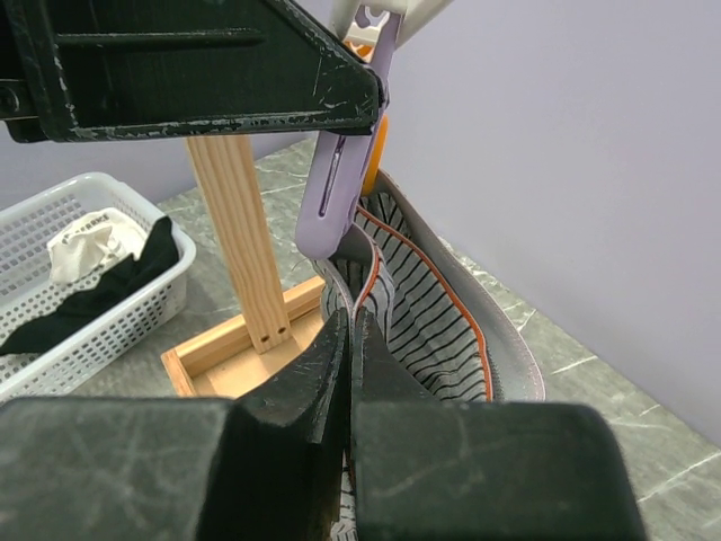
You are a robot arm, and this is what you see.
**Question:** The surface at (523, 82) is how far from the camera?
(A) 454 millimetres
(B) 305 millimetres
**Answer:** (A) 454 millimetres

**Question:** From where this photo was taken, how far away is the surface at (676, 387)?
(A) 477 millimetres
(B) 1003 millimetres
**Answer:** (A) 477 millimetres

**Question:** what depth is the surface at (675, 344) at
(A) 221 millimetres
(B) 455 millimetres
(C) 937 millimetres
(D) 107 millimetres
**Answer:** (B) 455 millimetres

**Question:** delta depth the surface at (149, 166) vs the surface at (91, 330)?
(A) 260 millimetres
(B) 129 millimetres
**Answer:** (A) 260 millimetres

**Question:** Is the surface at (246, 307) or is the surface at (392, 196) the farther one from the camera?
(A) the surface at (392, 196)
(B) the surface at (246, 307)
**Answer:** (B) the surface at (246, 307)

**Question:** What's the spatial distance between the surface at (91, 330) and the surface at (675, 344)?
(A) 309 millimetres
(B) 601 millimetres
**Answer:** (B) 601 millimetres

